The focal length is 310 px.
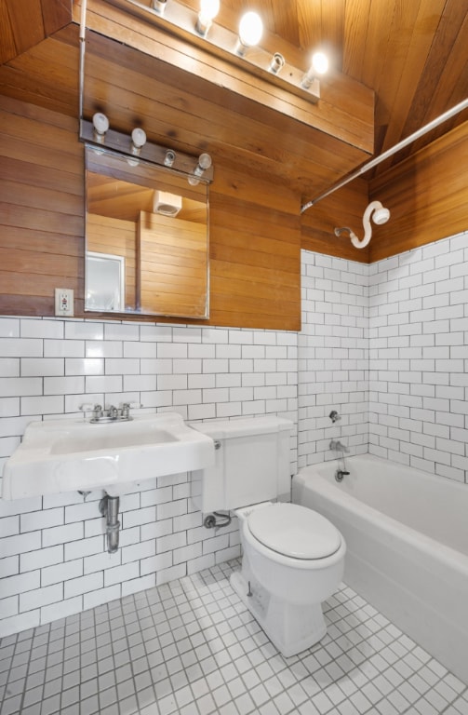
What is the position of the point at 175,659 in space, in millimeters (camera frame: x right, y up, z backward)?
(-234, -1207, -1222)

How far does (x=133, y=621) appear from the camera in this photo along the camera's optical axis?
140cm

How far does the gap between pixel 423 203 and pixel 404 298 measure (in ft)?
2.08

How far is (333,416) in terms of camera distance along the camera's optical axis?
7.43ft

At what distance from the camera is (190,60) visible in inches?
46.5

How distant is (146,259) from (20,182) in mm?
589

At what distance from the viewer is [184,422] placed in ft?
5.47

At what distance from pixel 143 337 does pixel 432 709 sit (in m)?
1.81

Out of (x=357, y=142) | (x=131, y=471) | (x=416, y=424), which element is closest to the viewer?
(x=131, y=471)

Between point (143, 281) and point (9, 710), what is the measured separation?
170 cm

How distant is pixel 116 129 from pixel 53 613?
2272mm

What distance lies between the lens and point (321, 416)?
2.26m

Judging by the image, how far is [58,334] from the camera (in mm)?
1384

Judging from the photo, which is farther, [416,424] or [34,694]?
[416,424]

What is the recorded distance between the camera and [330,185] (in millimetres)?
2018

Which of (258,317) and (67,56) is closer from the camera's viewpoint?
(67,56)

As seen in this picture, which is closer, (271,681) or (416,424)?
(271,681)

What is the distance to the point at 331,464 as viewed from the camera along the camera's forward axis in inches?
86.1

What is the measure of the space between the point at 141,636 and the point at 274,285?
1899 millimetres

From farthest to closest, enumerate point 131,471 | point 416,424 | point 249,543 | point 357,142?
point 416,424, point 357,142, point 249,543, point 131,471

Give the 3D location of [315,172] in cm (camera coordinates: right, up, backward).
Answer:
(50, 112, -185)

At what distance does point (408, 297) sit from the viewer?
2.20 metres

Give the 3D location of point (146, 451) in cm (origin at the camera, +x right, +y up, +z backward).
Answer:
(-29, -31, -101)
